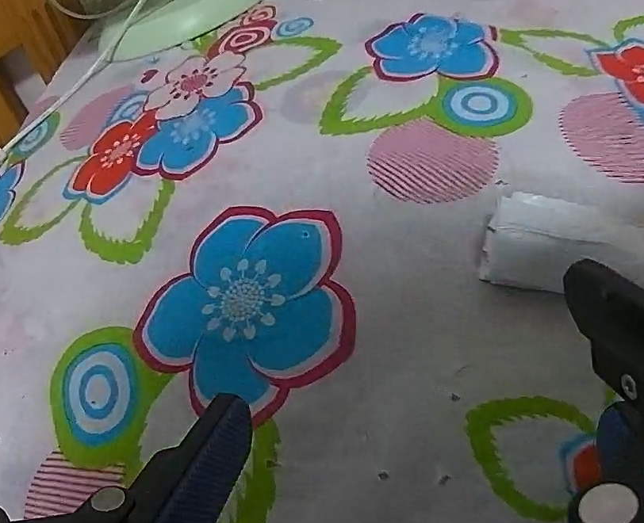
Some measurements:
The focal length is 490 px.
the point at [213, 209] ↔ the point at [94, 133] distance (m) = 0.143
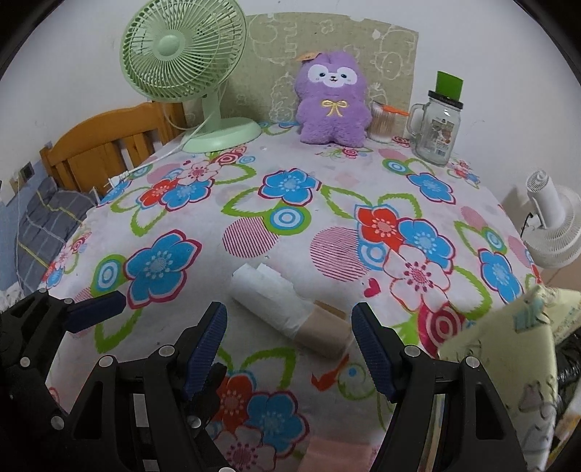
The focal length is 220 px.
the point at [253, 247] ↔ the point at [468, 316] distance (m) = 0.211
